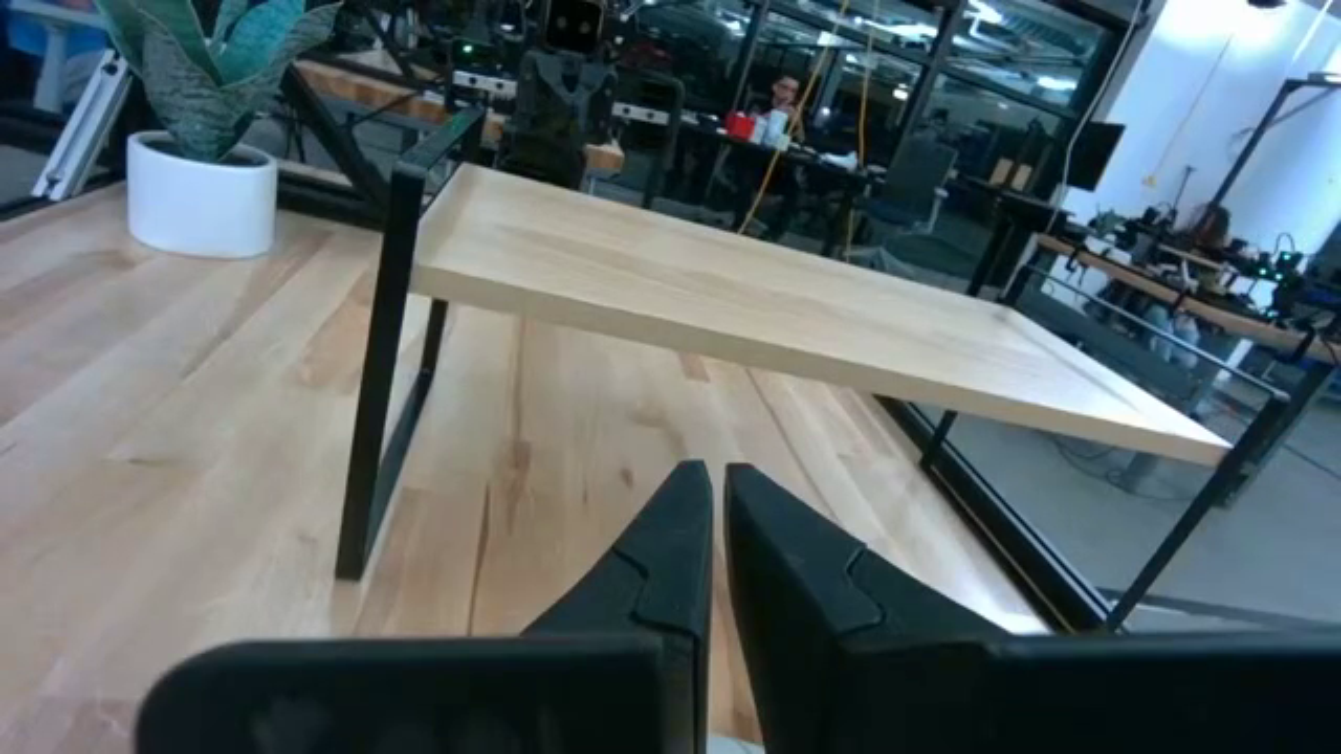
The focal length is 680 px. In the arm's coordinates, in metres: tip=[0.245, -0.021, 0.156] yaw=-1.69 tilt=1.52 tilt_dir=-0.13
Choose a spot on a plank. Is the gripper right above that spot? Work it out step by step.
Plank: at (541, 252)
Spot straight below the gripper: below the picture
Error right in the picture ≈ -0.060 m
Error up in the picture ≈ 0.199 m
Picture right, in the arm's axes = (cos(yaw), sin(yaw)) = (cos(-1.69), sin(-1.69)) = (-0.119, -0.993)
Picture up, in the arm's axes = (-sin(yaw), cos(yaw)) = (0.993, -0.119)
Move = error right * picture right + error up * picture up = -0.060 * (-0.119, -0.993) + 0.199 * (0.993, -0.119) = (0.205, 0.036) m
New position = tip + move = (0.245, -0.021) + (0.205, 0.036) = (0.450, 0.015) m
Distance to move = sqrt(0.205^2 + 0.036^2) = 0.208 m
Lined up (within 0.02 m)? 0.208 >= 0.02, so no
